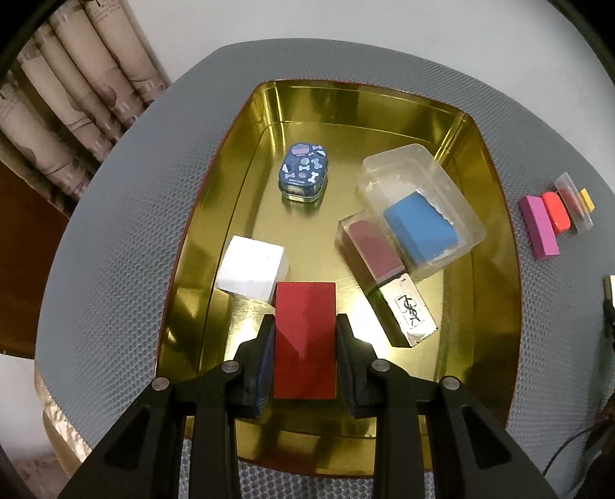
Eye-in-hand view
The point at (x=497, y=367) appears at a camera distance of 3.5 in.
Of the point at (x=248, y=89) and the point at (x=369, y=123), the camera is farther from the point at (x=248, y=89).
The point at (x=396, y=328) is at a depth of 4.4 in.
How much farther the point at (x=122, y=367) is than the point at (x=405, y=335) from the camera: 0.9 in.
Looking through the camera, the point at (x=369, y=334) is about 5.1 in away.
